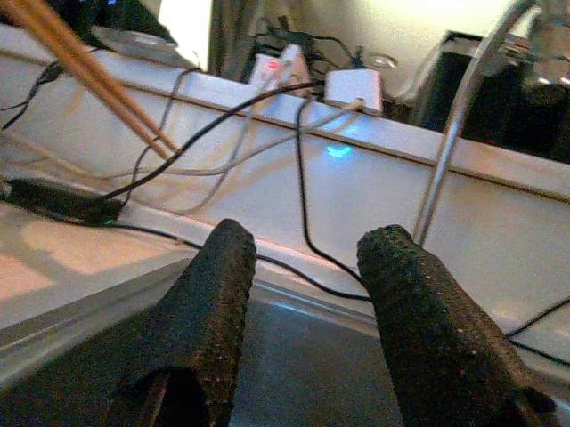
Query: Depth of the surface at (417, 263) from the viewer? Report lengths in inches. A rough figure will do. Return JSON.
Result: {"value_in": 3}
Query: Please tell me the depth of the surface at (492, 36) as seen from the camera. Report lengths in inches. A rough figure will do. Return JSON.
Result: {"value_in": 13}
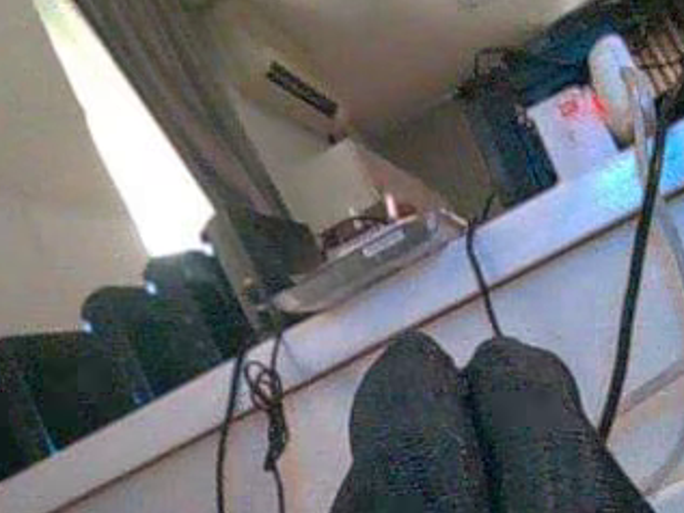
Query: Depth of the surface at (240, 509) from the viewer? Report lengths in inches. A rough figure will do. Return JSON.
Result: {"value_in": 24}
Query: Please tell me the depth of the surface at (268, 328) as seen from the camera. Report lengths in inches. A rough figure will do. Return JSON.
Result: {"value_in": 24}
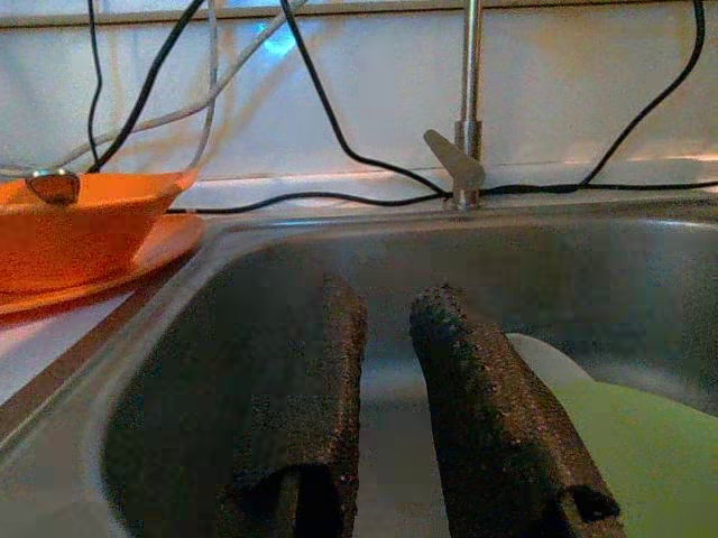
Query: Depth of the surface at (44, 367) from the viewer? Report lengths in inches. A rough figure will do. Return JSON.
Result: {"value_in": 8}
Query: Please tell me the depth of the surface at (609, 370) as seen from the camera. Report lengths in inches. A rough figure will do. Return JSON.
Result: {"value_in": 17}
